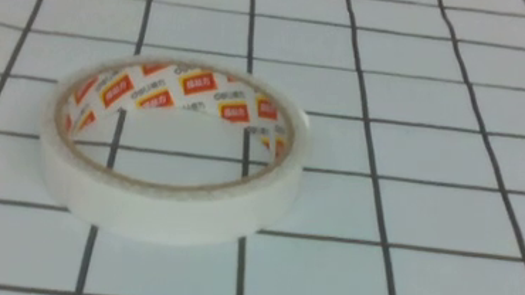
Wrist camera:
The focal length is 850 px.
Q: Can the hand, opened 20 cm, get around the tape roll near 175,148?
A: Yes.
Q: Please tell me the depth of the tape roll near 175,148 as seen from the camera.
A: 31.7 cm.
